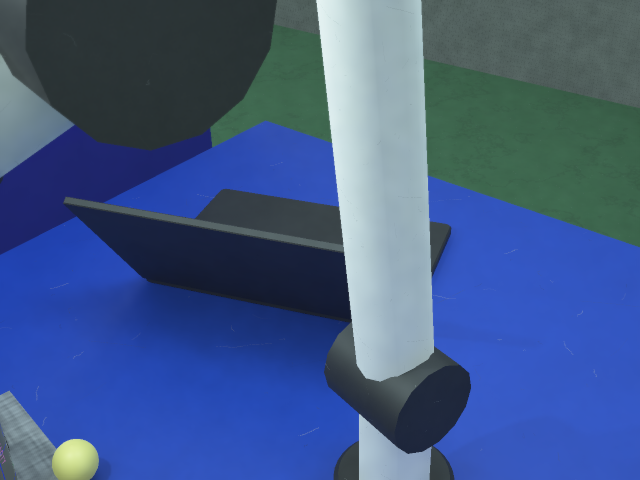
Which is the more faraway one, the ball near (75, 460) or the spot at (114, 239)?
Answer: The spot at (114, 239)
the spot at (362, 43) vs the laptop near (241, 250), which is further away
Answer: The laptop near (241, 250)
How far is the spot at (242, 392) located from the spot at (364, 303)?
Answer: 12.2in
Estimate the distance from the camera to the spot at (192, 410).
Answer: 33.0in
